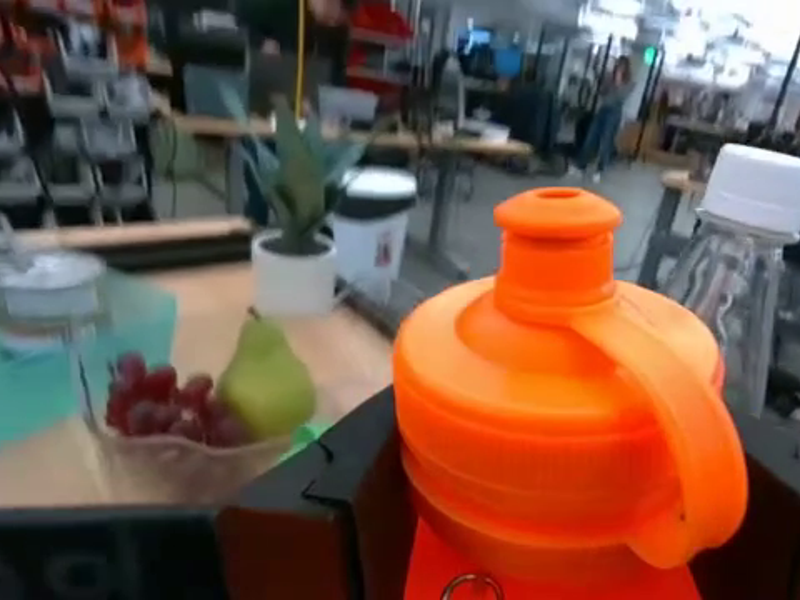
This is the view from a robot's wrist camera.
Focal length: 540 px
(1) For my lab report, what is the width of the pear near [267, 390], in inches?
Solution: It measures about 3.0 inches.
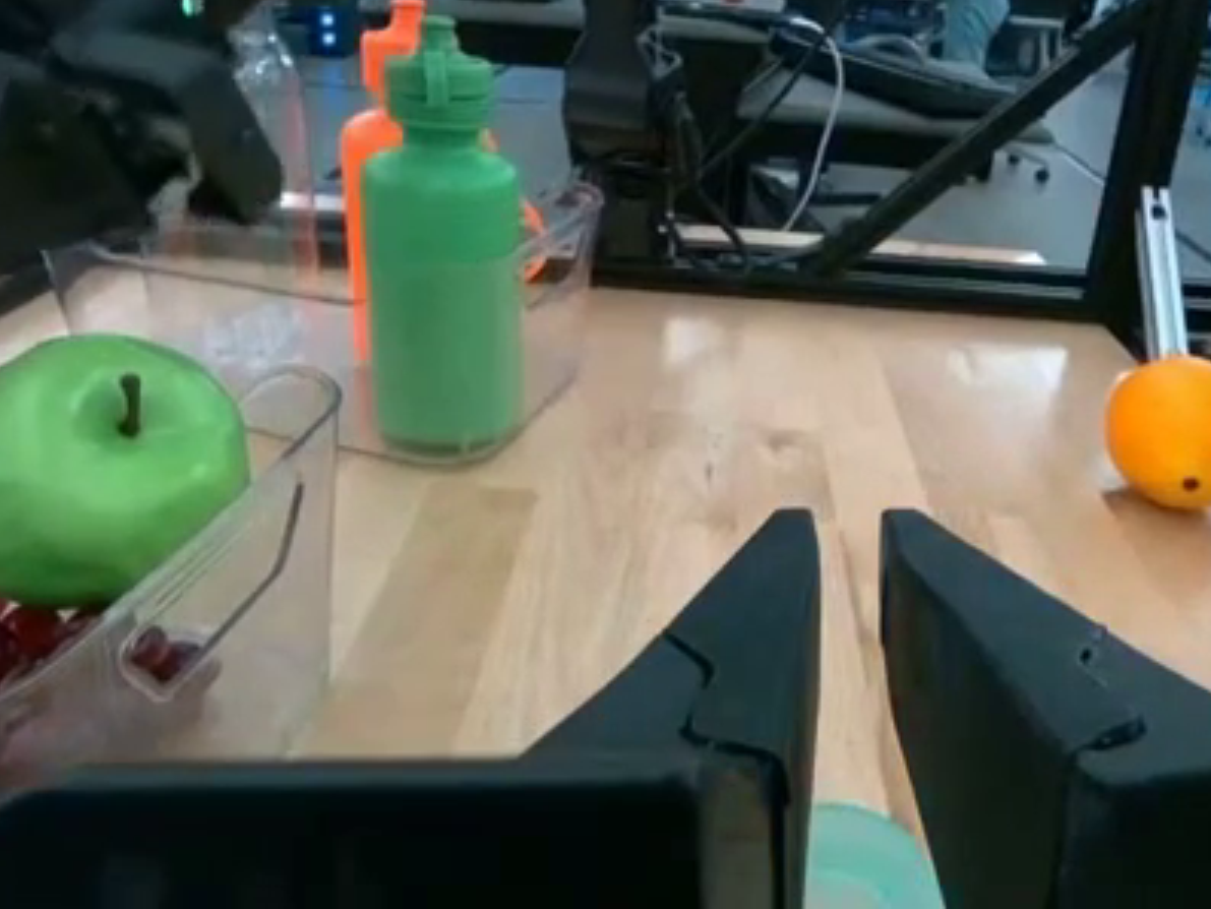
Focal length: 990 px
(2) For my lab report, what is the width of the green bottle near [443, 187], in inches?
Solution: It measures about 2.7 inches.
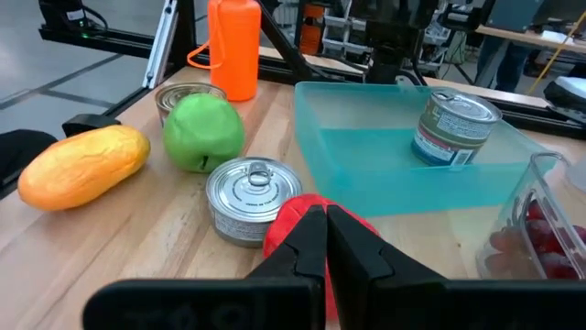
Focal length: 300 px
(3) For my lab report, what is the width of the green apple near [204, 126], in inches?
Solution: It measures about 3.0 inches.
